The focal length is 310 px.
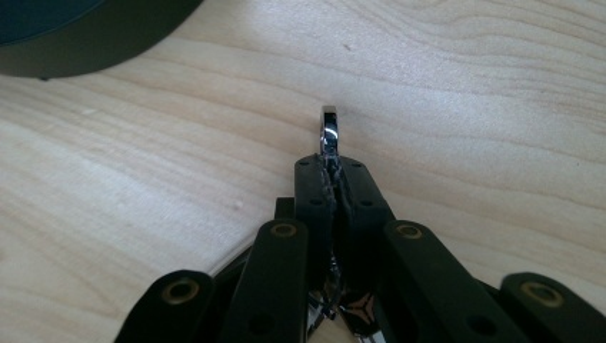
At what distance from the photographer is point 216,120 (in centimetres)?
11.1

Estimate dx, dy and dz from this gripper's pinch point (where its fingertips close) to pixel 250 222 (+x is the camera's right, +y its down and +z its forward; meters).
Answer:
(-0.028, 0.012, 0.000)

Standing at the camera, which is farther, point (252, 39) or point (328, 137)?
point (252, 39)

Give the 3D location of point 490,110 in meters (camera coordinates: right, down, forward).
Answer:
(0.067, -0.021, 0.110)

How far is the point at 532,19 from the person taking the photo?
10.8cm

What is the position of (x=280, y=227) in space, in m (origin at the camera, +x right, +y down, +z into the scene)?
(-0.005, 0.014, 0.074)

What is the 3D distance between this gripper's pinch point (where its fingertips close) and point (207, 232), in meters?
0.05

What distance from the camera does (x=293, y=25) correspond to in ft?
0.36

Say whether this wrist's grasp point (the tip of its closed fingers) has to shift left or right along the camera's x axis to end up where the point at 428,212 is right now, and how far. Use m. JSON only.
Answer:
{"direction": "right", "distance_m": 0.036}

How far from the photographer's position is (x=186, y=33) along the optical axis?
110 millimetres

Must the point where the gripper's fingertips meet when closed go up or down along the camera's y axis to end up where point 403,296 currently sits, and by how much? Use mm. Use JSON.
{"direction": "down", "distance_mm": 19}

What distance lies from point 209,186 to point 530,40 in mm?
125

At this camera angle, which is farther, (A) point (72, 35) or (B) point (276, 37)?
(B) point (276, 37)

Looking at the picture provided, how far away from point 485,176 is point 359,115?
0.05 meters

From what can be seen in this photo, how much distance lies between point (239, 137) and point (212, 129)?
10 mm

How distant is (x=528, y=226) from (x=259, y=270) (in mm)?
103

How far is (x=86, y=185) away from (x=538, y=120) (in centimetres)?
16.5

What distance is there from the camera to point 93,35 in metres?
0.09

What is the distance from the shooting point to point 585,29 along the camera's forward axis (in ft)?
0.35

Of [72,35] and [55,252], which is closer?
[72,35]

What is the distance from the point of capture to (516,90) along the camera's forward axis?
0.358 ft

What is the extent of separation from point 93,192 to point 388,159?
0.354 feet

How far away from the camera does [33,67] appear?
98 mm

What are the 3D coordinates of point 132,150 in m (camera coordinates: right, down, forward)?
(-0.062, -0.007, 0.112)

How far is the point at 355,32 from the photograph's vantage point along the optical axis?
10.9 centimetres
